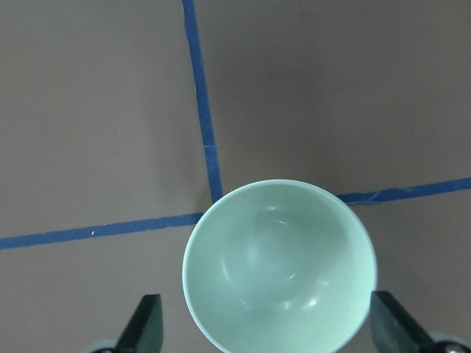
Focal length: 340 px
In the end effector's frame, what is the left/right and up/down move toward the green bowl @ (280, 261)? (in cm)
right 2.2 centimeters and down 2.4 centimeters

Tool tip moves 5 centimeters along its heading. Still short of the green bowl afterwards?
yes

